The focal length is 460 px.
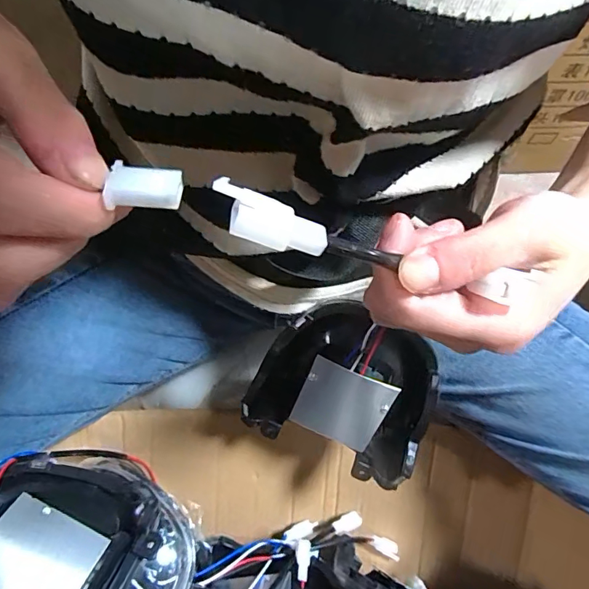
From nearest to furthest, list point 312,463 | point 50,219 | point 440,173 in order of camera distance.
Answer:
point 50,219 < point 440,173 < point 312,463

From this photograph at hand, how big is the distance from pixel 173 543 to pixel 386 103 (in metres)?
0.340

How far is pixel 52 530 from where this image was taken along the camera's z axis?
0.956 ft

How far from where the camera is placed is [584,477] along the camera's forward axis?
0.323 meters

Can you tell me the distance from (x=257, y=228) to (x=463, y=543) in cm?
45.1

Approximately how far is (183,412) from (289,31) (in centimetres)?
36.0

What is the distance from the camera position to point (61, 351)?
0.345m

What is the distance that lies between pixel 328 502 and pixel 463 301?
1.210 feet

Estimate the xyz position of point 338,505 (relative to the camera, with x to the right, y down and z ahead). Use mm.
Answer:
(43, 214, 468)

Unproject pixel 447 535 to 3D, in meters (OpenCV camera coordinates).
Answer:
(0.149, 0.238, 0.459)

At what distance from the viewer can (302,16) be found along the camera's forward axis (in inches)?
6.03

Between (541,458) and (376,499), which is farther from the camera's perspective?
(376,499)

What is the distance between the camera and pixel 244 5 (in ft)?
0.518

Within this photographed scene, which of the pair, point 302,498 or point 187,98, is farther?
point 302,498

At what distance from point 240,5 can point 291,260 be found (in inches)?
6.42

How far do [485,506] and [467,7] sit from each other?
431 millimetres

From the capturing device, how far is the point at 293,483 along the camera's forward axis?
459 mm

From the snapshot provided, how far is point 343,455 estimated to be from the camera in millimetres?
458

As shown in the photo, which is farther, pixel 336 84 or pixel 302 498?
pixel 302 498

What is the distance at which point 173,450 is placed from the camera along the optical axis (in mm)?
434

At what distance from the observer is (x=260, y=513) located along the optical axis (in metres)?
0.465

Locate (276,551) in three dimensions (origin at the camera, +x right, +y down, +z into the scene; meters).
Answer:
(-0.018, 0.239, 0.427)

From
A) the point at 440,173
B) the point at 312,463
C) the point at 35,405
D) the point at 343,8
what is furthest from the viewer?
the point at 312,463
